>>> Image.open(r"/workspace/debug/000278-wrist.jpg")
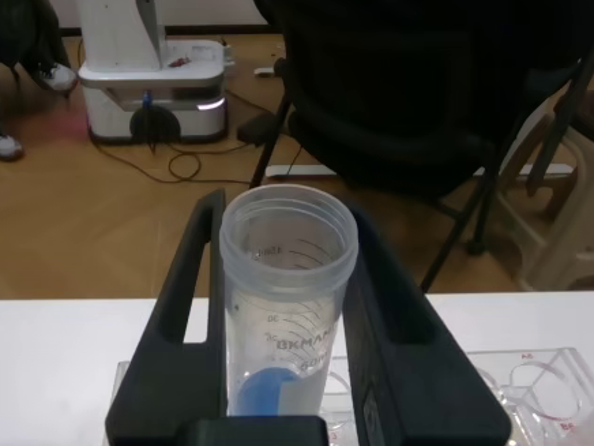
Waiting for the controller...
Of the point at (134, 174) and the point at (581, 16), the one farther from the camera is the point at (134, 174).
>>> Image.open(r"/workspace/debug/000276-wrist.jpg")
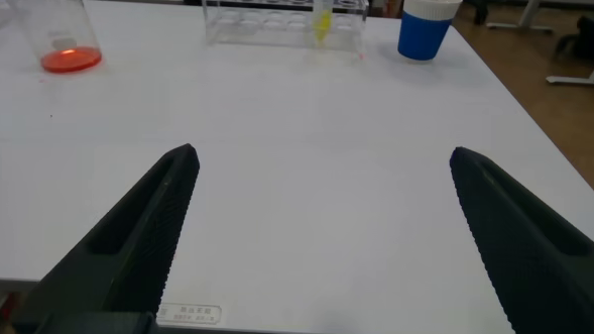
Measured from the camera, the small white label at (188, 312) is 8.2 inches away.
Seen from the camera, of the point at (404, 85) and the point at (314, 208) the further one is the point at (404, 85).
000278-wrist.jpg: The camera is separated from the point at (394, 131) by 36.6 inches.
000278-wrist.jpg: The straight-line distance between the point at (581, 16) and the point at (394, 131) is 13.3 inches.
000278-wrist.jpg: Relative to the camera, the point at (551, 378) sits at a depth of 11.3 inches.
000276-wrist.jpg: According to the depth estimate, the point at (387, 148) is 13.4 inches from the camera.
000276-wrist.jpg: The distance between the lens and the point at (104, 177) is 11.6 inches.
